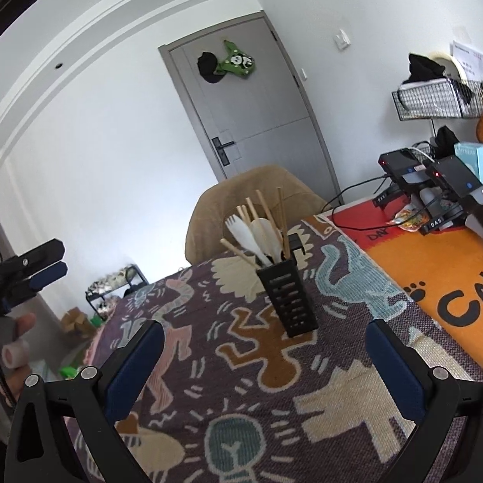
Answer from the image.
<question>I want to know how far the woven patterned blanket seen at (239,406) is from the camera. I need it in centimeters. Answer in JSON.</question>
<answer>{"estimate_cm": 25}</answer>
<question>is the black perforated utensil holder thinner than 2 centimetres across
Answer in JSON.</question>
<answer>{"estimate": false}</answer>
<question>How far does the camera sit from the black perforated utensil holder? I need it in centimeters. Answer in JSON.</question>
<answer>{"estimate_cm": 28}</answer>
